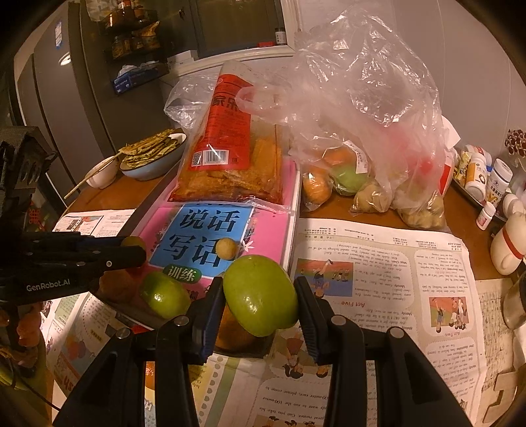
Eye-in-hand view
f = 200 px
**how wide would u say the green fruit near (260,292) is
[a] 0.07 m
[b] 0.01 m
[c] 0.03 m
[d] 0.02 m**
[c]

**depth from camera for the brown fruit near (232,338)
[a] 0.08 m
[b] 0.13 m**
[b]

